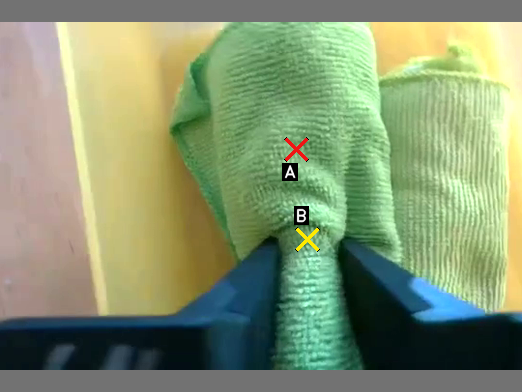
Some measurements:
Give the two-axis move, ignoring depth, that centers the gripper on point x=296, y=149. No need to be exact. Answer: left: 0.01m; up: 0.04m
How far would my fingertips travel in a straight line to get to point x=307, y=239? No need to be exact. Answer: around 0.02m
